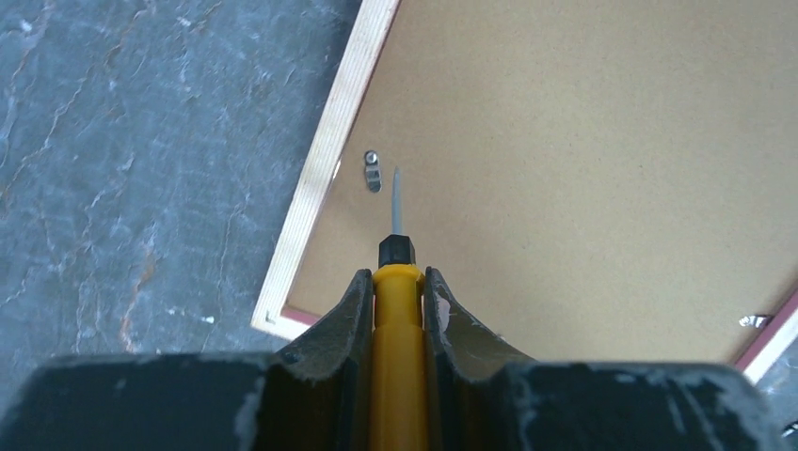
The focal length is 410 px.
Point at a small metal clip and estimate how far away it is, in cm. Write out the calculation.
Position in the image: (373, 160)
Endpoints: (370, 150), (374, 191)
Span in the image = √((374 - 370)² + (191 - 150)²) = 41 px
True span ≈ 2.3 cm
Depth = focal length × true span / span in the image = 410 × 2.3 / 41 = 23.0 cm
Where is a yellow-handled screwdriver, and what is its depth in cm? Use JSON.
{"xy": [397, 432], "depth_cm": 8.6}
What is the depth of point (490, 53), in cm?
21.1
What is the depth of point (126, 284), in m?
0.256
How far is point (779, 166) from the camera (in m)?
0.239
